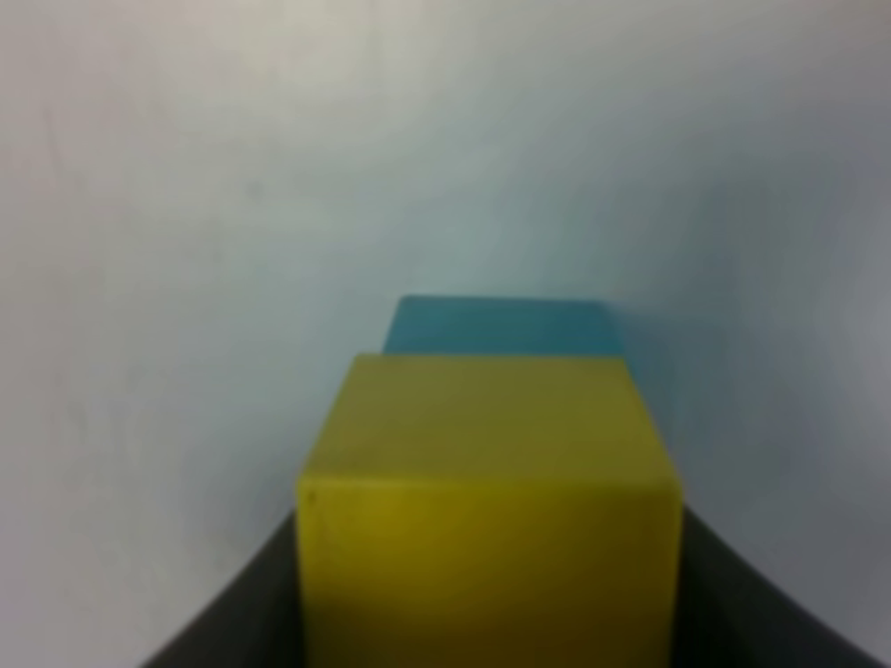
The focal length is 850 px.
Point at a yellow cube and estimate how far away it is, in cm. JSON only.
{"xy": [487, 503], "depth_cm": 9.5}
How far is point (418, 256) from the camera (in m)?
0.165
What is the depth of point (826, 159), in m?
0.161
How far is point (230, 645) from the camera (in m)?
0.093
